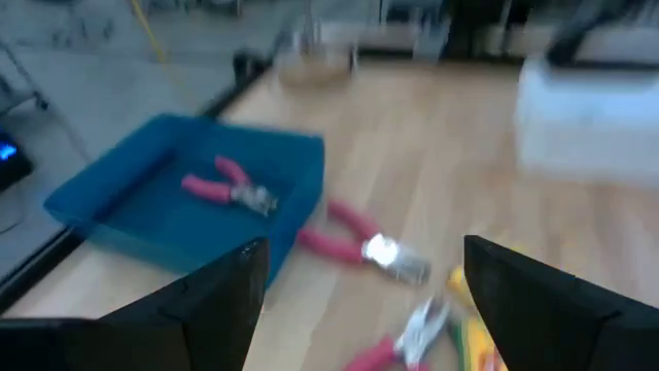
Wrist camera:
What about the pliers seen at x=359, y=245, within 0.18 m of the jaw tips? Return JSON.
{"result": false}

